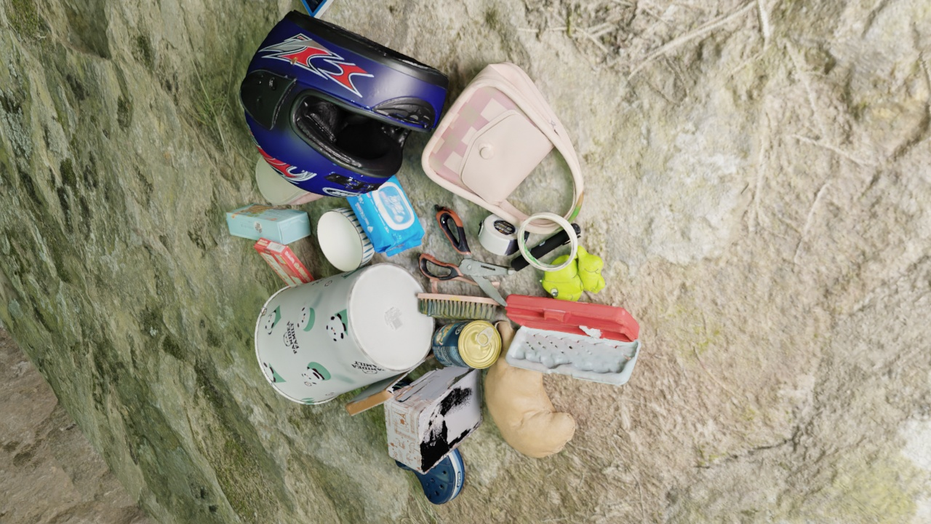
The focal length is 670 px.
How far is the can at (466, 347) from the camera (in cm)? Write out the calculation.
Edges: (431, 344), (501, 344)
Actual size across the view ≈ 11.4 cm
Size in the image = 501 - 431 = 70 px
Distance from the camera = focal length * actual size / size in the image = 670 * 11.4 / 70 = 109.1 cm
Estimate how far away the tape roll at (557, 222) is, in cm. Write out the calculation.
Edges: (517, 241), (577, 241)
Actual size across the view ≈ 8.5 cm
Size in the image = 577 - 517 = 60 px
Distance from the camera = focal length * actual size / size in the image = 670 * 8.5 / 60 = 94.9 cm
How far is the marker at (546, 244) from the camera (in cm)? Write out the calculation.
Edges: (510, 267), (580, 227)
Actual size across the view ≈ 11.8 cm
Size in the image = sqrt((580 - 510)^2 + (267 - 227)^2) = 81 px
Distance from the camera = focal length * actual size / size in the image = 670 * 11.8 / 81 = 97.6 cm
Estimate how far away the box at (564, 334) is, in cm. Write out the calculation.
Edges: (505, 314), (638, 335)
Actual size across the view ≈ 19.5 cm
Size in the image = sqrt((638 - 505)^2 + (335 - 314)^2) = 135 px
Distance from the camera = focal length * actual size / size in the image = 670 * 19.5 / 135 = 96.8 cm
